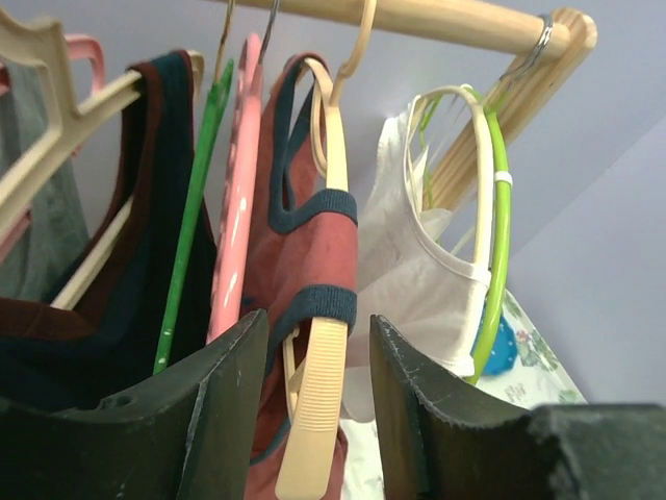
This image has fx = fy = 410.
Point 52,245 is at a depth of 12.7 in.
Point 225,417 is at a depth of 3.5 in.
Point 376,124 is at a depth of 22.8 in.
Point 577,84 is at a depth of 24.5 in.
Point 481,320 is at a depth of 10.9 in.
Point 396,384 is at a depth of 3.3 in.
